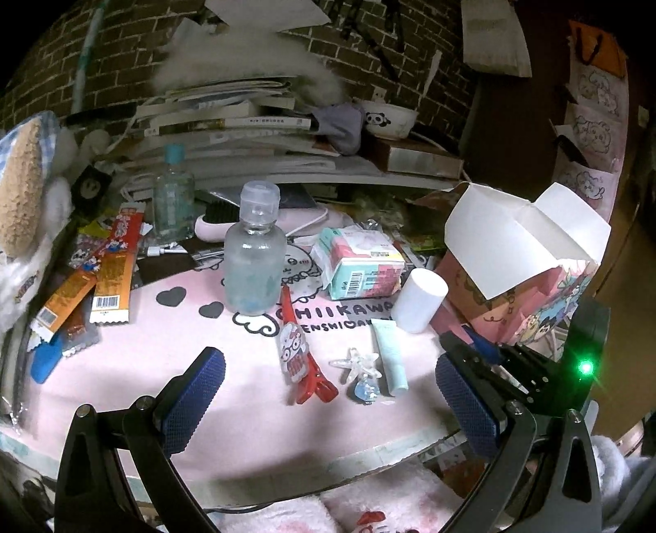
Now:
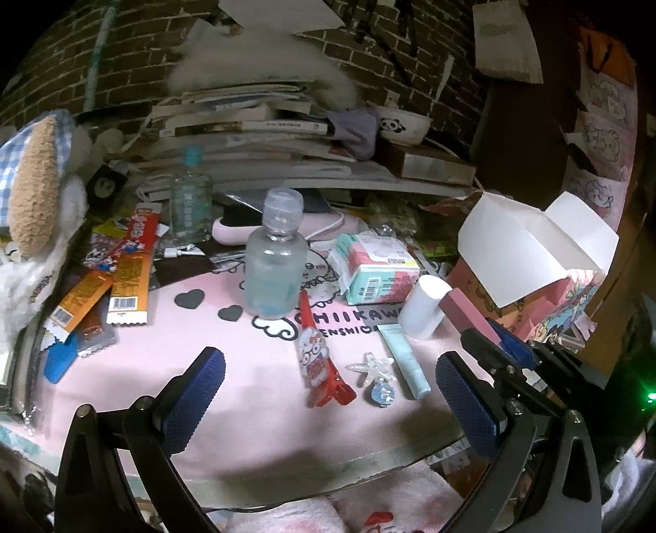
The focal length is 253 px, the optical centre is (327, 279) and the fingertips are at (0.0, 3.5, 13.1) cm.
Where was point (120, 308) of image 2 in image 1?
[103, 307]
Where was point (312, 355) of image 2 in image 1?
[292, 350]
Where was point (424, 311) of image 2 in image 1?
[416, 305]
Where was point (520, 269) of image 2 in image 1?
[509, 260]
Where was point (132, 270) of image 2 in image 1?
[115, 269]
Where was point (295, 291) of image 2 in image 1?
[276, 286]
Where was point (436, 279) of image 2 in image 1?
[428, 273]
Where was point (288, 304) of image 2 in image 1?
[268, 299]
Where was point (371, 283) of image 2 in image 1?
[354, 277]
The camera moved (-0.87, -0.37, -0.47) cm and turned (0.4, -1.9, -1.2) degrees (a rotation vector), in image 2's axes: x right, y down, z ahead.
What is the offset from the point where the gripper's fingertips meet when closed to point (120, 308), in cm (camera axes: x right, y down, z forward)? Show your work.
Same point in image 1: (103, 307)
Lens distortion: too large to triangulate
Depth ≈ 15.8 cm
Right of the camera ≈ -17.3 cm
Down from the camera ≈ 2.4 cm
Offset = (right, down, depth) - fingertips = (-17.3, 2.4, 15.8) - (0.0, 3.5, 13.1) = (-17.3, -1.1, 2.7) cm
If I closed now, would that point be between the fingertips? no
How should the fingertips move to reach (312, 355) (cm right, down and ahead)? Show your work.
Same point in image 1: (292, 350)
Lens distortion: too large to triangulate
Depth ≈ 17.7 cm
Right of the camera ≈ -1.1 cm
Down from the camera ≈ 5.5 cm
Offset = (right, down, depth) - fingertips = (-1.1, 5.5, 17.7) - (0.0, 3.5, 13.1) = (-1.1, 2.0, 4.6) cm
If I closed now, would that point be between the fingertips? no
